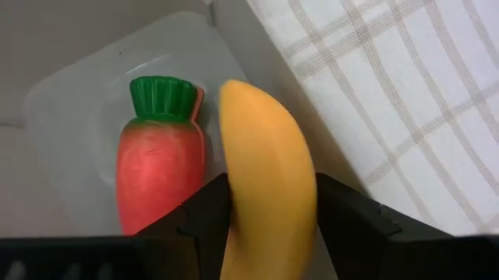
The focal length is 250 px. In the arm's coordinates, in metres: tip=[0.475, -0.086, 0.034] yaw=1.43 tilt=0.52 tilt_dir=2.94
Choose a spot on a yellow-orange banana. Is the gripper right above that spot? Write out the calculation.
Yellow-orange banana: at (265, 155)
Going straight down, the gripper lands at: (274, 186)
Error right in the picture ≈ -0.007 m
Error up in the picture ≈ 0.009 m
Picture right, in the arm's axes = (cos(yaw), sin(yaw)) = (cos(1.43), sin(1.43)) = (0.140, 0.990)
Picture up, in the arm's axes = (-sin(yaw), cos(yaw)) = (-0.990, 0.140)
Move = error right × picture right + error up × picture up = -0.007 × (0.140, 0.990) + 0.009 × (-0.990, 0.140) = (-0.010, -0.006) m
Target = tip + move = (0.475, -0.086) + (-0.010, -0.006) = (0.465, -0.092) m
Length of the move = √((-0.010)² + (-0.006)²) = 0.012 m
Lined up (within 0.02 m)? 0.012 < 0.02, so yes
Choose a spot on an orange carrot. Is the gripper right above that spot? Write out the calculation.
Orange carrot: at (160, 167)
Going straight down, the gripper lands at: (274, 186)
Error right in the picture ≈ -0.047 m
Error up in the picture ≈ 0.008 m
Picture right, in the arm's axes = (cos(yaw), sin(yaw)) = (cos(1.43), sin(1.43)) = (0.140, 0.990)
Picture up, in the arm's axes = (-sin(yaw), cos(yaw)) = (-0.990, 0.140)
Move = error right × picture right + error up × picture up = -0.047 × (0.140, 0.990) + 0.008 × (-0.990, 0.140) = (-0.015, -0.045) m
Target = tip + move = (0.475, -0.086) + (-0.015, -0.045) = (0.460, -0.131) m
Length of the move = √((-0.015)² + (-0.045)²) = 0.047 m
Lined up (within 0.02 m)? 0.047 ≥ 0.02, so no
